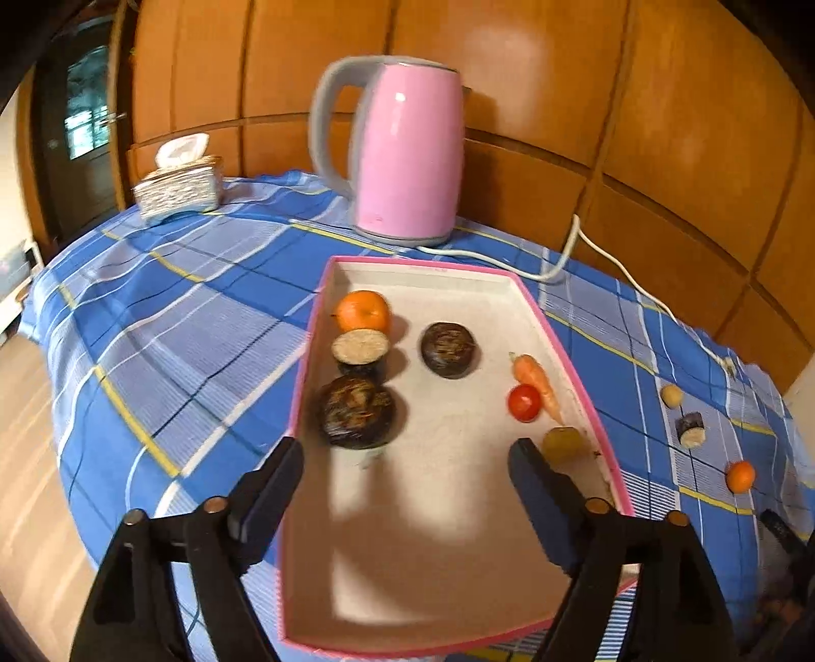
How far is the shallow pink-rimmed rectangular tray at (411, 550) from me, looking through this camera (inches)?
Estimated at 5.5 in.

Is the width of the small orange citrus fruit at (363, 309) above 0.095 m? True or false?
False.

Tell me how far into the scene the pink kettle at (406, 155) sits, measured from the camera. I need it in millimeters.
That's 299 mm.

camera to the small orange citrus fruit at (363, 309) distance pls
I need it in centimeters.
The camera is 22.3 cm from the small orange citrus fruit at (363, 309).

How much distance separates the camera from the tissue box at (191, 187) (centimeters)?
I'd say 41.4 cm.

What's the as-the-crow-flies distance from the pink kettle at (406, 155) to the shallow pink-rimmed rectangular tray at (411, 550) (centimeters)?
My estimate is 36.2 cm.

